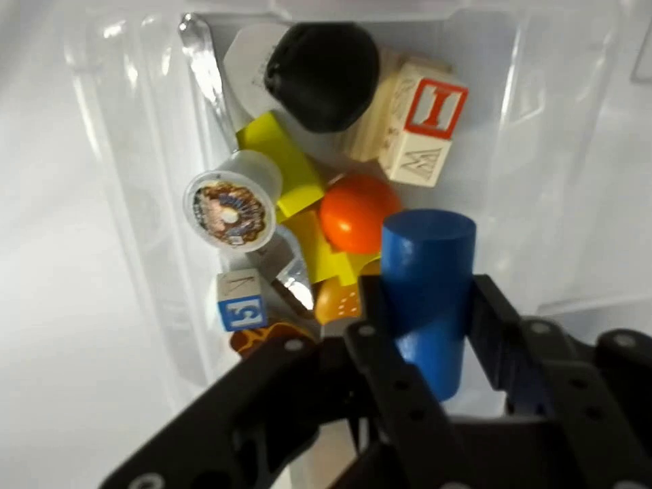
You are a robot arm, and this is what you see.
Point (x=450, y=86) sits 10.4 inches from the camera.
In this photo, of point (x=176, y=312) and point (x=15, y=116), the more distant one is point (x=176, y=312).
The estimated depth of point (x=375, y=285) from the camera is 6.2 inches.
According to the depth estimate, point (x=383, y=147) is 12.0 inches from the camera.
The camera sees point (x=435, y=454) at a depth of 3.0 inches.
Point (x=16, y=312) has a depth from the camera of 13.8 inches.
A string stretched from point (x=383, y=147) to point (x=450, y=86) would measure 2.3 inches.
